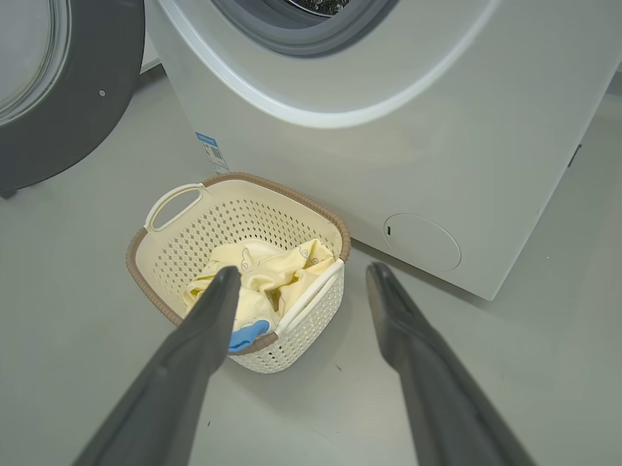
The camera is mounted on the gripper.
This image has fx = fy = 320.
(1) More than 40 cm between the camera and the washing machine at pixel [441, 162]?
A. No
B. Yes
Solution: A. No
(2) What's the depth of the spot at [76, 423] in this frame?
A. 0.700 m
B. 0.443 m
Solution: B. 0.443 m
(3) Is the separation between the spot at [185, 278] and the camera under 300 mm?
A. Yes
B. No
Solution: B. No
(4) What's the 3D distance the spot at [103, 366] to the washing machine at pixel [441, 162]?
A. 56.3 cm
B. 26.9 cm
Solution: A. 56.3 cm
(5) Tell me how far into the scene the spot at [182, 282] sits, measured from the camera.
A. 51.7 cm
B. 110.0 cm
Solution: A. 51.7 cm
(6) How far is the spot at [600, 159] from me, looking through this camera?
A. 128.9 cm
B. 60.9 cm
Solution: B. 60.9 cm
